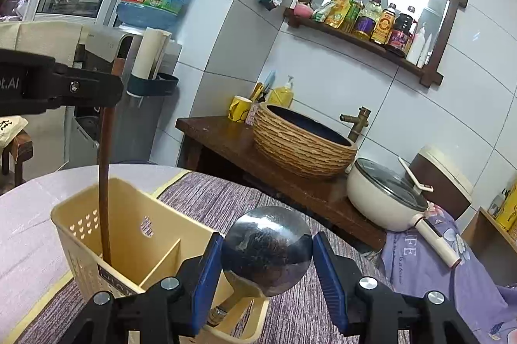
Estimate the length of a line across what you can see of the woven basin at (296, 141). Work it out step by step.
Physical size ≈ 33.0 cm
Opposite edges: (254, 121), (346, 167)
Size in pixels = √((346 - 254)² + (167 - 121)²) = 103 px
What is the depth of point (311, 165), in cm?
70.5
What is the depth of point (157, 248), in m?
0.171
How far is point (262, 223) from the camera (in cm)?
11.8
